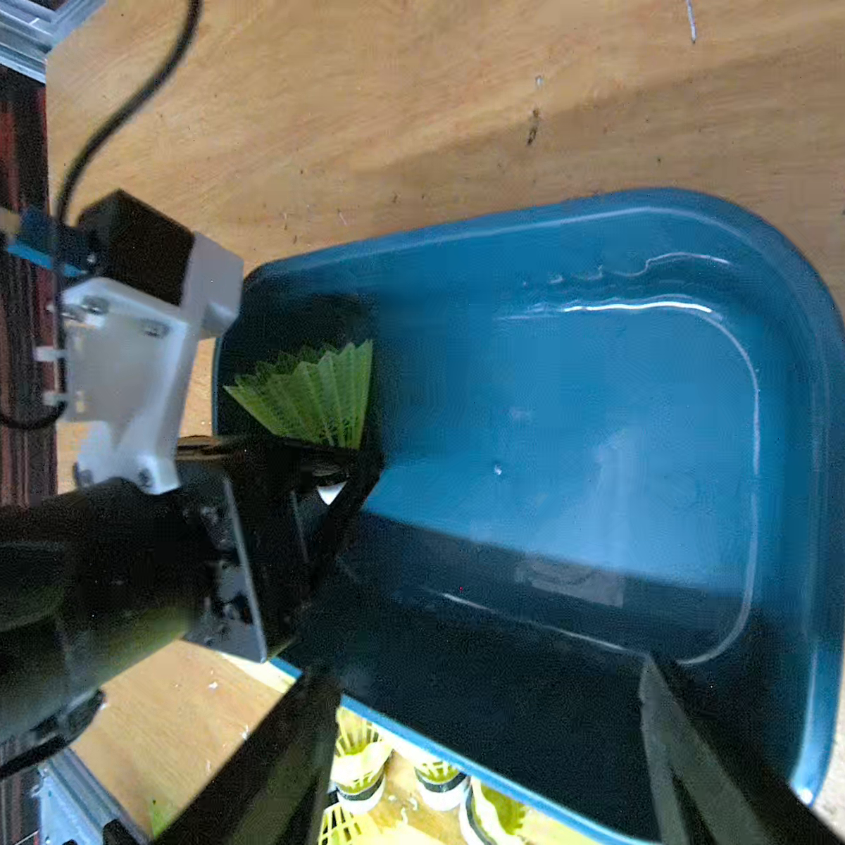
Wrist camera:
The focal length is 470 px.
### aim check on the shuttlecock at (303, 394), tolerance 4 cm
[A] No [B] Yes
A

